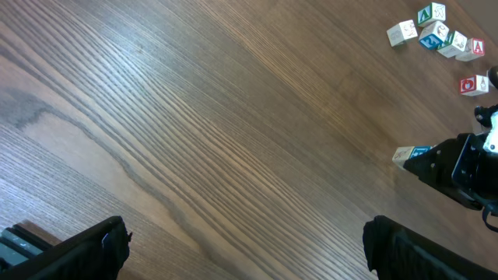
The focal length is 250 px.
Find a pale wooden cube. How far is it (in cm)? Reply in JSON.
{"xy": [452, 47], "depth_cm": 45.7}
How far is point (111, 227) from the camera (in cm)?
8.6
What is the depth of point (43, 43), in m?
0.307
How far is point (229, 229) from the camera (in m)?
0.347
